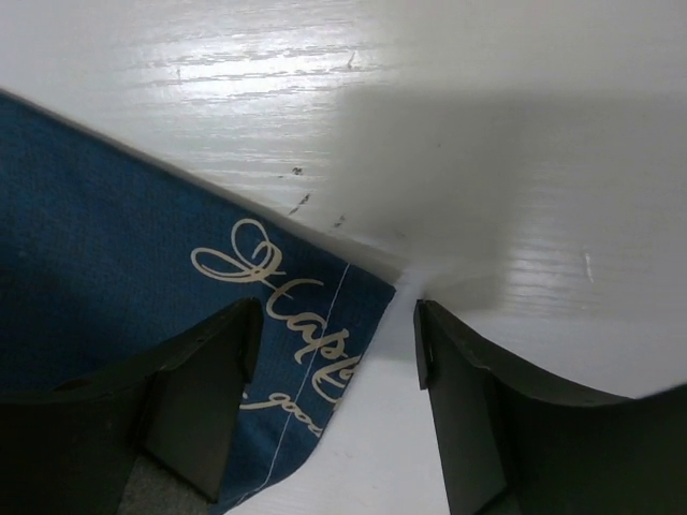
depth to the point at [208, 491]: 10.6 cm.
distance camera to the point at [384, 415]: 17.9 cm.
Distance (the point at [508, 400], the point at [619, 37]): 9.0 cm.
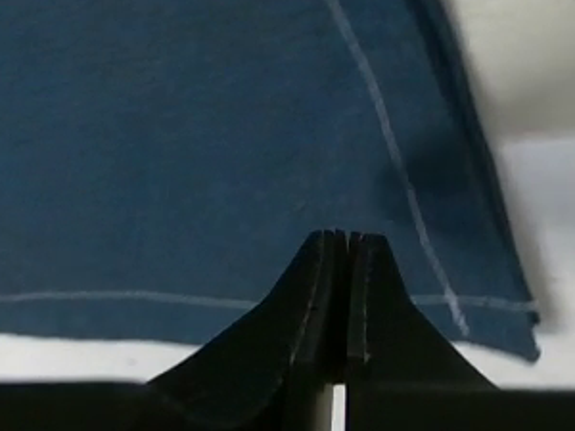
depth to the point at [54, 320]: 27.2 cm.
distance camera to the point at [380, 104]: 15.2 cm.
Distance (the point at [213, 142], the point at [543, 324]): 8.9 cm.
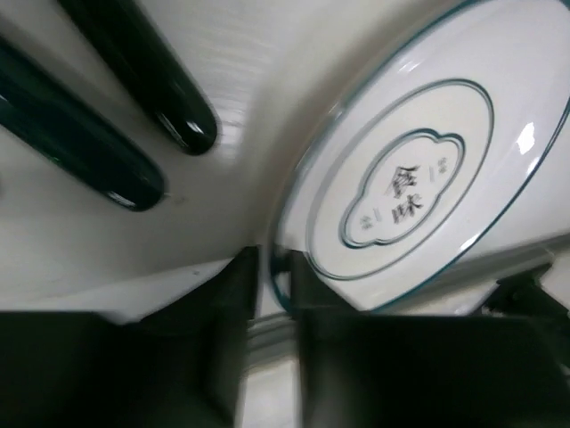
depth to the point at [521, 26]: 13.9 cm.
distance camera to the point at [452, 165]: 18.2 cm.
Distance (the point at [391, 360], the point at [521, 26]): 16.3 cm.
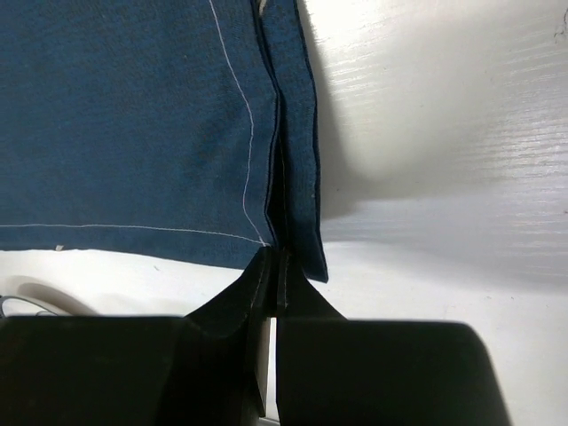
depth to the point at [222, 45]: 12.9 cm.
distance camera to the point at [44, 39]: 15.8 cm.
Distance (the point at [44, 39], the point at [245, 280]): 15.1 cm.
